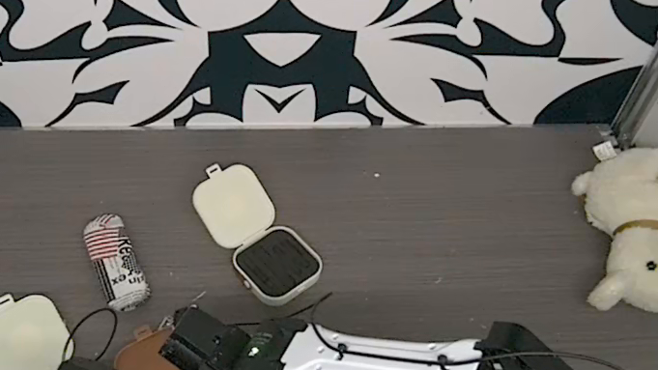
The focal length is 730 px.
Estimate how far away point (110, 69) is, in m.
1.177
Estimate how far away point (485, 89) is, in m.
1.218
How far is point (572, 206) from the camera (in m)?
1.125
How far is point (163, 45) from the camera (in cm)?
114.2
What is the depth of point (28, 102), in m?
1.230
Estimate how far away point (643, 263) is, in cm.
98.5
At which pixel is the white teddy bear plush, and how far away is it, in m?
(645, 199), 1.030 m
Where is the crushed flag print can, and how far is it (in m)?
(126, 281), 1.000 m
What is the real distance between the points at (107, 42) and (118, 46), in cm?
1.8
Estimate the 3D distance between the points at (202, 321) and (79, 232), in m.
0.413
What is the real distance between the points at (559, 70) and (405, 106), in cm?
25.1
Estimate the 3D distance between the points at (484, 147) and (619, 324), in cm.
37.4
